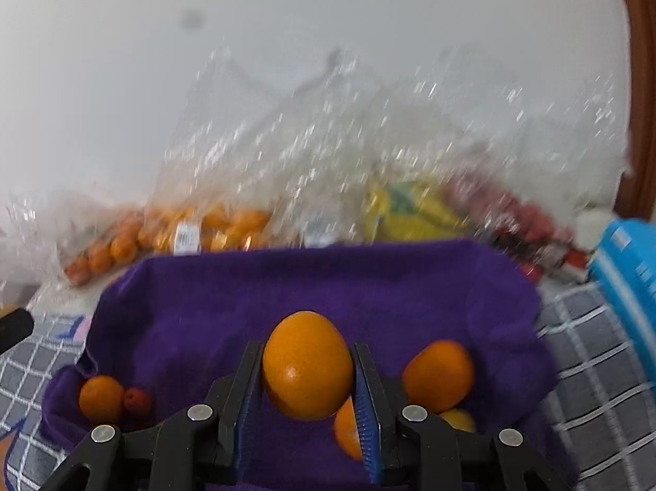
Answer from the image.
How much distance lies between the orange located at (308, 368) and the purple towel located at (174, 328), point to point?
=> Approx. 22.1 cm.
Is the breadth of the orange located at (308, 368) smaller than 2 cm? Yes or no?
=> No.
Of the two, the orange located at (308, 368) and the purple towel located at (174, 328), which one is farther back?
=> The purple towel.
